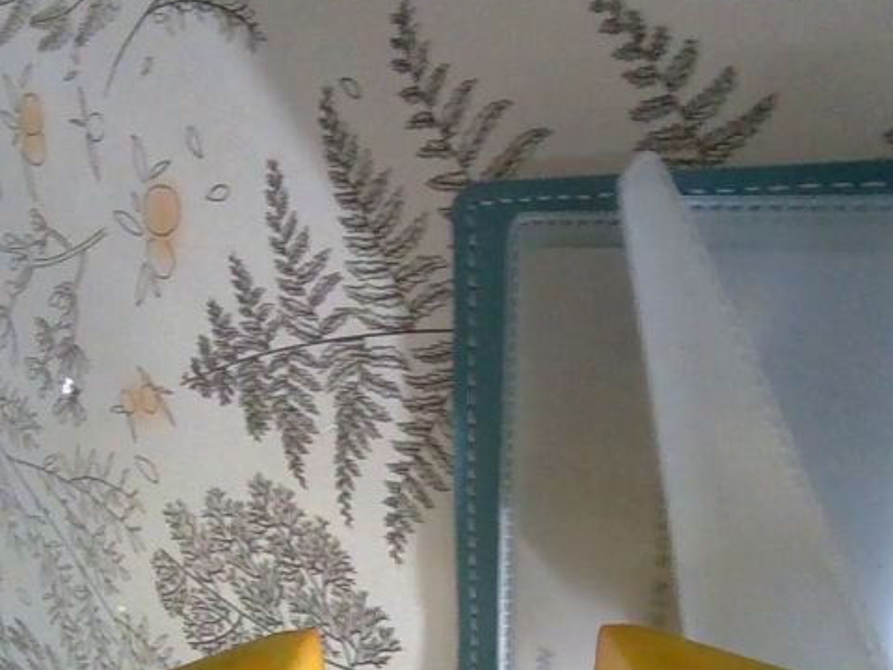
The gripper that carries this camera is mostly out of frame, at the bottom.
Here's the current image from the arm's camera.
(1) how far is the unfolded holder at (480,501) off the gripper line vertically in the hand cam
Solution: Nudge it 5 mm up.
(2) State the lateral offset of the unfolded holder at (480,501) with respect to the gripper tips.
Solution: About 4 mm to the right, I think.
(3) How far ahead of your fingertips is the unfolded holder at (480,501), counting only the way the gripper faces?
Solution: I'd say 30 mm.
